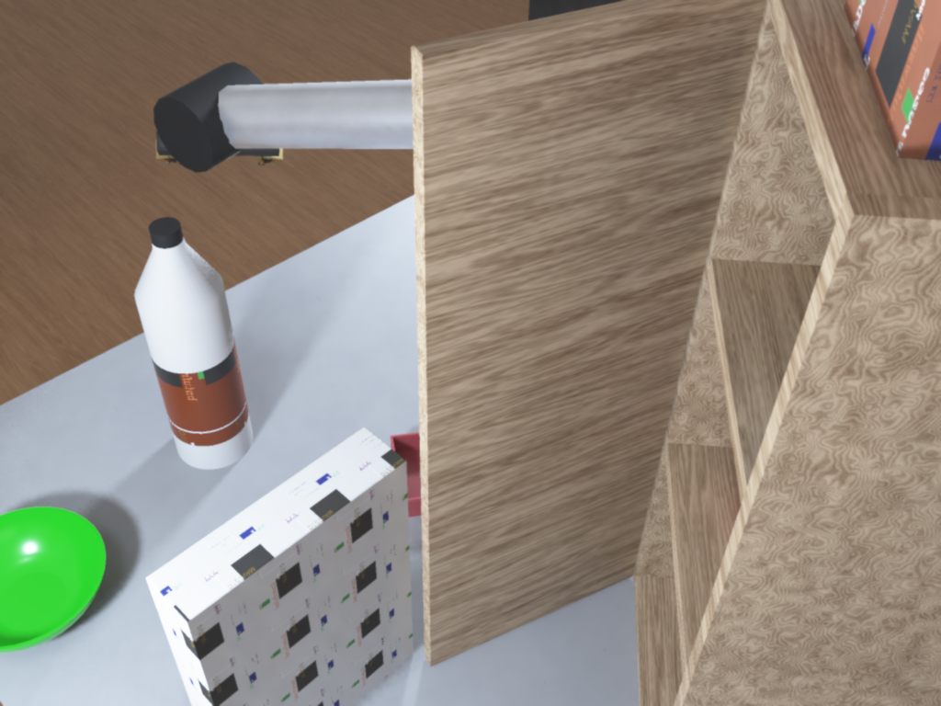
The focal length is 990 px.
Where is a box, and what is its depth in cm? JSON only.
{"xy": [298, 588], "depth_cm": 75.4}
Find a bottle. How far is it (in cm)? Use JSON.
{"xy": [193, 350], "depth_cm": 101.4}
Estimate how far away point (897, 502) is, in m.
0.56
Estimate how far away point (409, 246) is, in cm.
144.8
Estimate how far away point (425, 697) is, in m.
0.94
